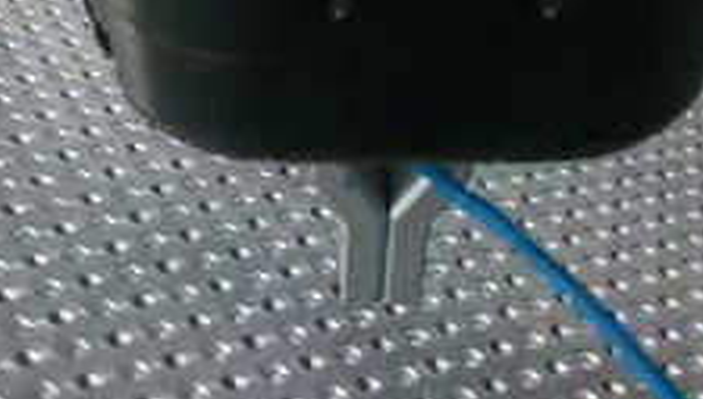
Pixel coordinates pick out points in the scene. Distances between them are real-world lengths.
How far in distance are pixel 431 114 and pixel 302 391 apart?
0.739 ft

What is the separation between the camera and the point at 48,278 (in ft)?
1.040

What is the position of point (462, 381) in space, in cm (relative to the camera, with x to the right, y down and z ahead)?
(3.8, 6.2, 32.4)

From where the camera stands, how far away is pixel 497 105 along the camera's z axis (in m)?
0.091

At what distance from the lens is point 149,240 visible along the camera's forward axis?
1.137 ft

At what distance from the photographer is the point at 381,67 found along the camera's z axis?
0.283 ft

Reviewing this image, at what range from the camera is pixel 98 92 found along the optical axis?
0.414 metres

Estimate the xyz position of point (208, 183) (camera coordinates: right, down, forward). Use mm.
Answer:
(-57, -6, 379)

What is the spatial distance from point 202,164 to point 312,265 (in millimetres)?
68

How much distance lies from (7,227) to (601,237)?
0.798ft

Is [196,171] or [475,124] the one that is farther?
[196,171]

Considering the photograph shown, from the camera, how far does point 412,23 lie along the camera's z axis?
83 mm

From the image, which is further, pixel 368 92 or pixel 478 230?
pixel 478 230

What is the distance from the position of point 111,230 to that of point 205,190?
0.046 m

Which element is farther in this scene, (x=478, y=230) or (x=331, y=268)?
(x=478, y=230)

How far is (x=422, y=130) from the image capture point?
92mm

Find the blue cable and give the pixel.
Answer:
(604, 325)

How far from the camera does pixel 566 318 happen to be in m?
0.364
